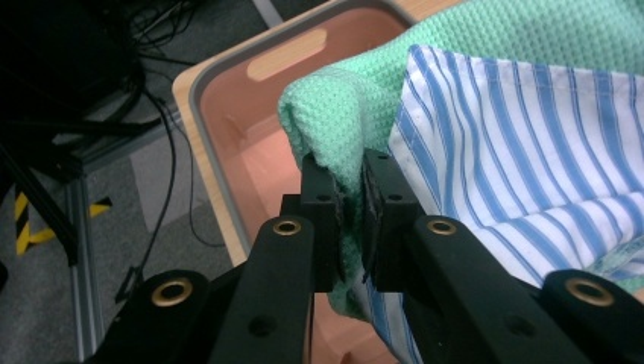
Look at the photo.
lens-to-striped cloth @ (524, 152) distance (inches): 4.2
extra camera distance point (599, 172) compared to point (394, 244) (inches): 0.9
measured depth of the bin @ (228, 99) (inches): 12.4
point (63, 272) or point (532, 178) farther away: point (63, 272)
the bin @ (228, 99) to the striped cloth @ (524, 152) straight line (inches): 10.6
